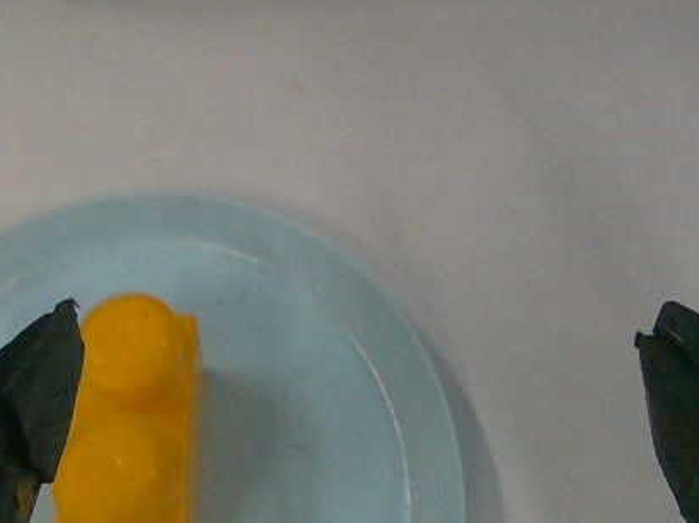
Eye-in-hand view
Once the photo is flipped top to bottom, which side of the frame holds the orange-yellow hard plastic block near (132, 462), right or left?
Left.
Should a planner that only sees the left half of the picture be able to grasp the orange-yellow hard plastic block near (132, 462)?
Yes.
